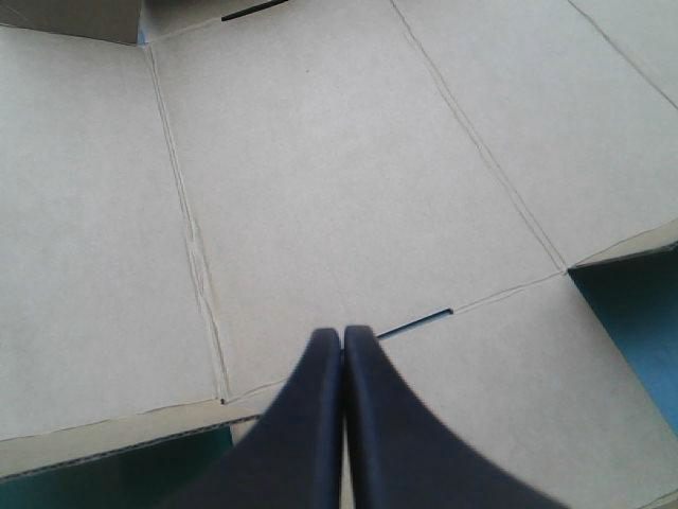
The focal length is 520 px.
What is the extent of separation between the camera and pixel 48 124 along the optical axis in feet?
1.240

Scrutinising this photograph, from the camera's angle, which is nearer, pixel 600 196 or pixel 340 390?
pixel 340 390

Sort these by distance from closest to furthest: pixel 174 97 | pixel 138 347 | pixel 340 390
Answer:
1. pixel 340 390
2. pixel 138 347
3. pixel 174 97

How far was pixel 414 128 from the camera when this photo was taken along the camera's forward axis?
1.093ft

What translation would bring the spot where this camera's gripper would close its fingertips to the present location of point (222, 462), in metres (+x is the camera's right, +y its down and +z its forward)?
(-0.016, -0.001, -0.051)

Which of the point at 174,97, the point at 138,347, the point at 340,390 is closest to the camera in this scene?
the point at 340,390

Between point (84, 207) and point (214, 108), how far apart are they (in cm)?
10.7

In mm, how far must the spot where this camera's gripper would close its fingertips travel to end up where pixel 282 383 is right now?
152

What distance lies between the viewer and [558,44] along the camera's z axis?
353mm

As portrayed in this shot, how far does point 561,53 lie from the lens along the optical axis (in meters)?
0.349

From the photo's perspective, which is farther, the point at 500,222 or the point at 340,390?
the point at 500,222

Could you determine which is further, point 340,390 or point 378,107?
point 378,107

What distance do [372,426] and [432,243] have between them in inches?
8.67

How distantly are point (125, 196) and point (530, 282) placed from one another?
9.75 inches

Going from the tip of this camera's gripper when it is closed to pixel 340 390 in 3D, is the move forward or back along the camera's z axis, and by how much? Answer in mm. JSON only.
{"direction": "back", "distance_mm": 24}

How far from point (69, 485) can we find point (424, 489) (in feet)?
0.820

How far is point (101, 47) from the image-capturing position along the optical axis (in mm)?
415

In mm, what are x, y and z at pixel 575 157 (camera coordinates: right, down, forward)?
(140, -41, 307)

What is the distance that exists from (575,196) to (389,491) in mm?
271

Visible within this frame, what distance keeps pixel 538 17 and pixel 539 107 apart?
0.083 meters

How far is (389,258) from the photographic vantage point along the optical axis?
0.289m

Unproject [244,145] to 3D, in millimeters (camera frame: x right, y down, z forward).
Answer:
(-60, -54, 344)

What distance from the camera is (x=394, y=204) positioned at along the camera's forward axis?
1.006 ft

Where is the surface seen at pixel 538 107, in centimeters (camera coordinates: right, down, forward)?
(12.7, -7.5, 32.9)

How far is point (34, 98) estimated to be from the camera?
39.5 centimetres

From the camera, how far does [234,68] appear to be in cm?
38.3

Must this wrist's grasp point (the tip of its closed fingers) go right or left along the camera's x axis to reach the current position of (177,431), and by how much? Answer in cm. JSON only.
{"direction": "left", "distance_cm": 7.8}
